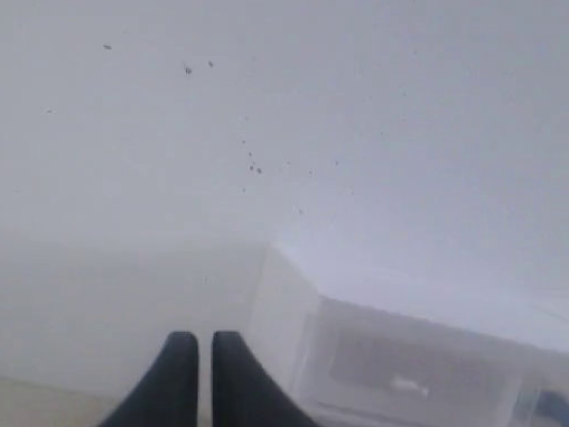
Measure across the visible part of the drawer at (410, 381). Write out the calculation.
Actual size ≈ 14.8 cm
Endpoints: (327, 362), (501, 403)
Size in the image = √((501 - 327)² + (403 - 362)²) = 179 px
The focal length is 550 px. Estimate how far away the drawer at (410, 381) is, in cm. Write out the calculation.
Depth = focal length · actual size / size in the image = 550 · 14.8 / 179 = 45.5 cm
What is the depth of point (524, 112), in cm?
62.0
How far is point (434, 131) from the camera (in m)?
0.623
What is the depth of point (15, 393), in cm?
66.2
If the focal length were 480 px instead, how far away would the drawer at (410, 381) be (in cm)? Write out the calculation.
Depth = focal length · actual size / size in the image = 480 · 14.8 / 179 = 39.7 cm
